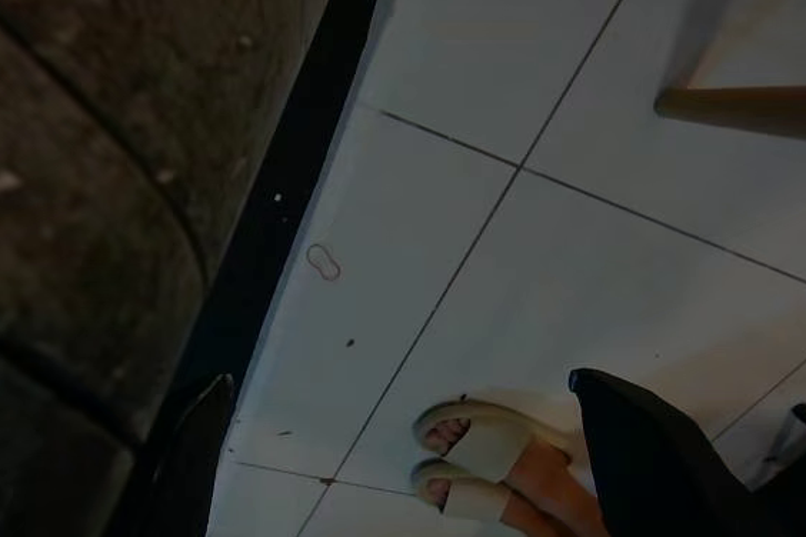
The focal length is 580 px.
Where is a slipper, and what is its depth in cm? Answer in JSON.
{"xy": [500, 432], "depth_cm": 79.1}
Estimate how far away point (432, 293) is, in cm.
66.5
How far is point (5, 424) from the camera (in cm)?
6.3
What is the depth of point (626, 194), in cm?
60.6
